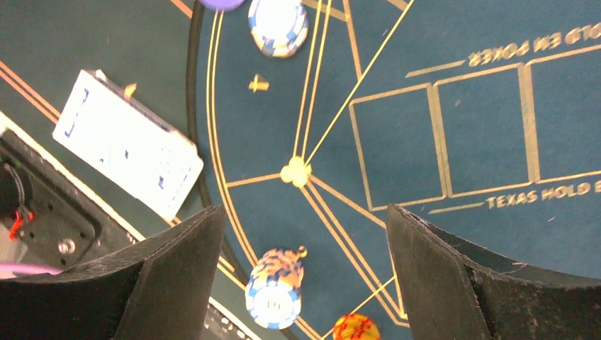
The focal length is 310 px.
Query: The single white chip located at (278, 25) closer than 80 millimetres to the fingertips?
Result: No
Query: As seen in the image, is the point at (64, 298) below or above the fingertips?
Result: Below
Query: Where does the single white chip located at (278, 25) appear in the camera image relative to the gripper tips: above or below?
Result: Above
